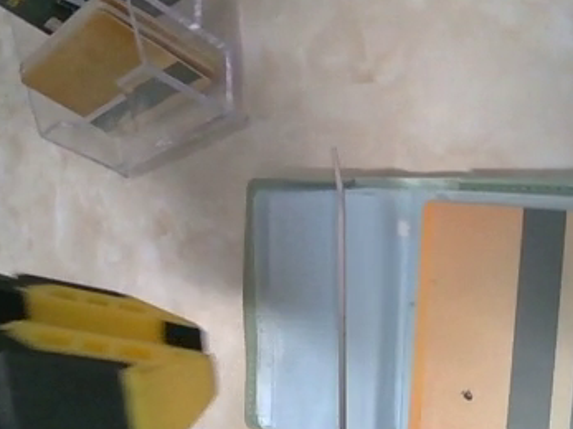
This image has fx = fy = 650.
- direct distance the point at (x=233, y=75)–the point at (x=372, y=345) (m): 0.136
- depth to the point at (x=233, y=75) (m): 0.287
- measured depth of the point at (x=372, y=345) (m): 0.218
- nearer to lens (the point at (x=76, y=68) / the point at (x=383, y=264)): point at (x=383, y=264)
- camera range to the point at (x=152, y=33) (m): 0.269
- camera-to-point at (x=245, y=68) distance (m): 0.282
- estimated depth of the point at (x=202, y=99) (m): 0.304
